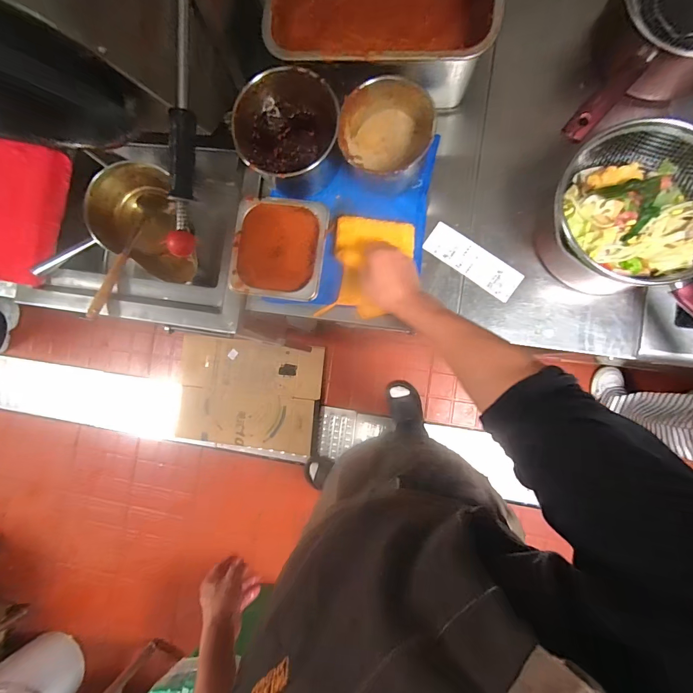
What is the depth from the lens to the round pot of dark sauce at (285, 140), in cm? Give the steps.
Opposite edges: (288, 65), (288, 197)
Actual span across the line of sight ≈ 22.8 cm
Span in pixels = 197 - 65 = 132 px
Focal length ≈ 360 px
Distance from the camera = focal length * actual span / span in pixels = 360 * 22.8 / 132 = 62.2 cm
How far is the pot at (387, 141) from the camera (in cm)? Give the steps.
Opposite edges: (387, 76), (388, 192)
Actual span across the line of sight ≈ 19.6 cm
Span in pixels = sqrt((388 - 387)^2 + (192 - 76)^2) = 116 px
Distance from the camera = focal length * actual span / span in pixels = 360 * 19.6 / 116 = 60.8 cm
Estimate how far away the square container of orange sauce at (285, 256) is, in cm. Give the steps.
Opposite edges: (286, 200), (271, 297)
Actual span across the line of sight ≈ 17.9 cm
Span in pixels = sqrt((286 - 271)^2 + (297 - 200)^2) = 98 px
Distance from the camera = focal length * actual span / span in pixels = 360 * 17.9 / 98 = 65.8 cm
